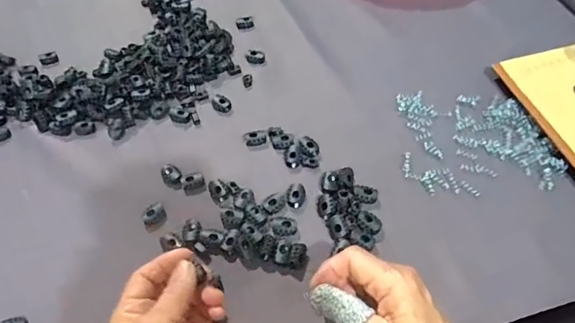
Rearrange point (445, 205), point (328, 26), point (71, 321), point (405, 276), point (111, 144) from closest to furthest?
point (405, 276) → point (71, 321) → point (445, 205) → point (111, 144) → point (328, 26)

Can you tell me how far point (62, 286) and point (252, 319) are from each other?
0.171 meters

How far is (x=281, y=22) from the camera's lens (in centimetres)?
58.3

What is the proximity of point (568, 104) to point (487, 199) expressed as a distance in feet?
0.471

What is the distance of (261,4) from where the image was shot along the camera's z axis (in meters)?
0.610

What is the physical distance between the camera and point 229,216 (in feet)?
1.357

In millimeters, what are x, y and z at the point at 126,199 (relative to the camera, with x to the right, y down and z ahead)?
(-156, 37, 437)

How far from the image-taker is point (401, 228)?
0.413 metres

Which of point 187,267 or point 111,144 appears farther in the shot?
point 111,144

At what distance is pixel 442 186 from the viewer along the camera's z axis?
17.13 inches

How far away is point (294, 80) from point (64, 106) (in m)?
0.252

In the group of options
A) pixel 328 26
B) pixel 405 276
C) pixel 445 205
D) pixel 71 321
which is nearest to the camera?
pixel 405 276

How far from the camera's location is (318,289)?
0.330m

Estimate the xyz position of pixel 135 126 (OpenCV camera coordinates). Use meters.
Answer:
(-0.162, -0.038, 0.484)

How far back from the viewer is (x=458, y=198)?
429mm

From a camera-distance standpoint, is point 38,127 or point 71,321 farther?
point 38,127

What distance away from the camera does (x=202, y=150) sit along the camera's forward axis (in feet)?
1.519

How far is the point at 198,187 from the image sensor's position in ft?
1.441

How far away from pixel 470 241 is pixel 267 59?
0.954ft

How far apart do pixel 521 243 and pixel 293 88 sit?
263 millimetres

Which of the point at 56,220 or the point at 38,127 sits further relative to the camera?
the point at 38,127

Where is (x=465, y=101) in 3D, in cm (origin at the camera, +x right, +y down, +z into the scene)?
(18.3, -6.2, 49.6)

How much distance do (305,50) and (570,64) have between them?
0.918 feet
